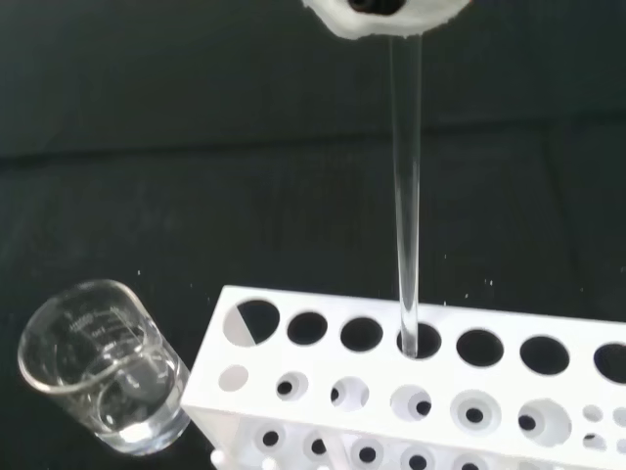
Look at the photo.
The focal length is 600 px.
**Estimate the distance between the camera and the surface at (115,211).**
51.7 centimeters

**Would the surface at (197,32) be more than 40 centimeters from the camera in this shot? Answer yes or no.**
Yes

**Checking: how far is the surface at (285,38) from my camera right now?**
64.2 centimeters

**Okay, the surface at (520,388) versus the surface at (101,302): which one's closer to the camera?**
The surface at (520,388)

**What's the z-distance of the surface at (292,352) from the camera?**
30.2 centimeters

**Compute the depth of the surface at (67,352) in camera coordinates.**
35.6 centimeters

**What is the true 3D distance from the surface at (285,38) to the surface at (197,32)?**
10.9 centimeters

